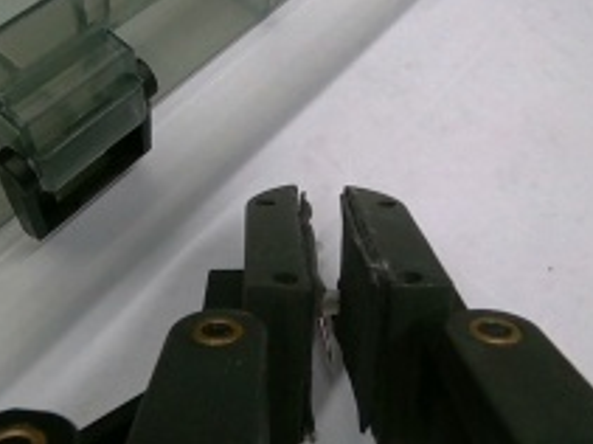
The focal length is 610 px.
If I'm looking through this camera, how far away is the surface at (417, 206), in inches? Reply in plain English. About 4.9 in.
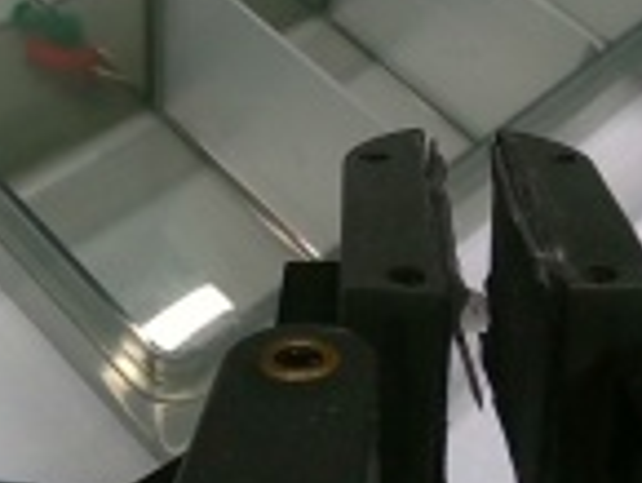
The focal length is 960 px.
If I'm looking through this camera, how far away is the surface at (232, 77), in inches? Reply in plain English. About 6.7 in.
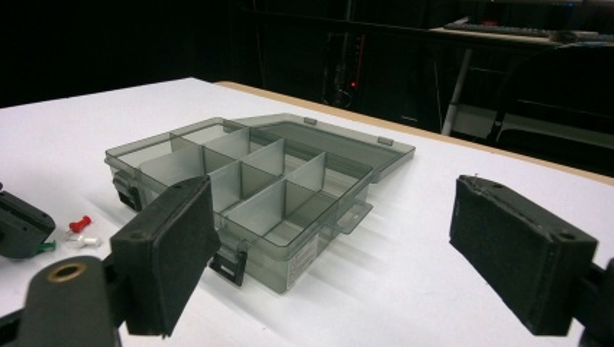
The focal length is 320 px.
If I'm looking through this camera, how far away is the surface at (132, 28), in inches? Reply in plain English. About 40.3 in.
